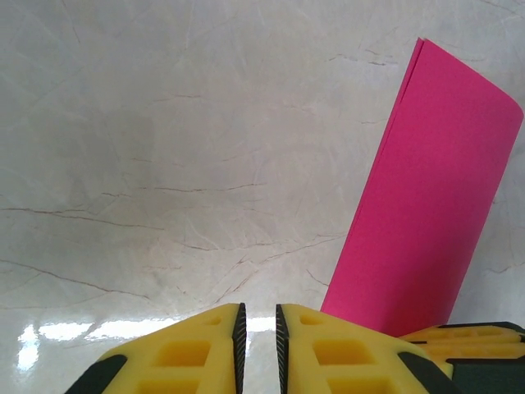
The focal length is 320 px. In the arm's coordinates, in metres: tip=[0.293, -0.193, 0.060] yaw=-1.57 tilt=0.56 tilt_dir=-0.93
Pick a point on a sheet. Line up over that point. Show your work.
Sheet: at (426, 198)
Spot straight below the gripper: (212, 272)
Error right in the picture ≈ 0.123 m
Error up in the picture ≈ 0.022 m
Picture right, in the arm's axes = (cos(yaw), sin(yaw)) = (cos(-1.57), sin(-1.57)) = (0.001, -1.000)
Picture up, in the arm's axes = (-sin(yaw), cos(yaw)) = (1.000, 0.001)
Move = error right × picture right + error up × picture up = 0.123 × (0.001, -1.000) + 0.022 × (1.000, 0.001) = (0.022, -0.123) m
Goal = tip + move = (0.293, -0.193) + (0.022, -0.123) = (0.315, -0.316) m
Length of the move = √(0.022² + (-0.123)²) = 0.125 m
Lined up before the move (within 0.02 m)? 0.125 ≥ 0.02, so no
